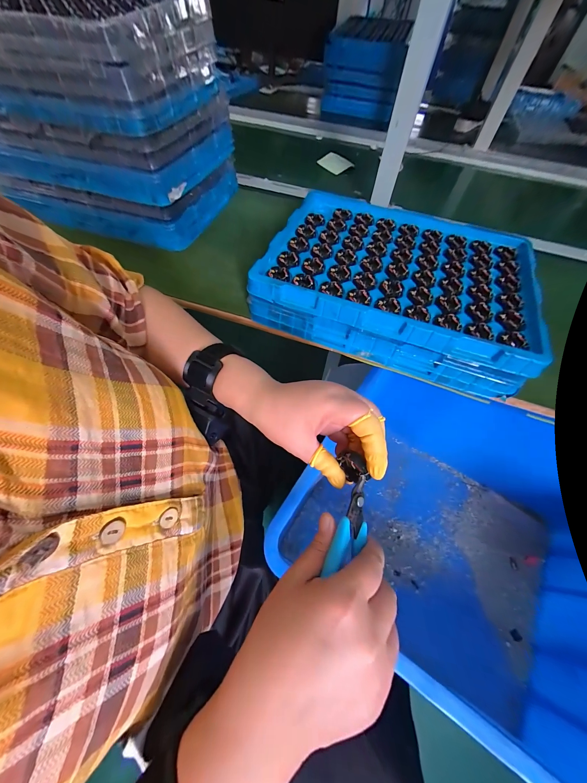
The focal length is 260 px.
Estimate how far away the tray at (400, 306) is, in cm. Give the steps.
Opposite edges: (247, 274), (550, 345)
True size ≈ 47.2 cm
Apparent size = √((550 - 247)² + (345 - 274)²) = 311 px
Distance = focal length · true size / apparent size = 260 · 47.2 / 311 = 39.5 cm
